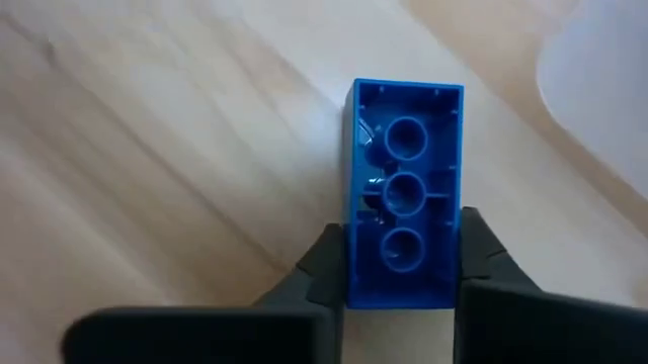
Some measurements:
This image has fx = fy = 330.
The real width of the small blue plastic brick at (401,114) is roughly 31 millimetres.
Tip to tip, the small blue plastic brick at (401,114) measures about 62 millimetres.
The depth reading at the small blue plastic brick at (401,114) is 99 millimetres.
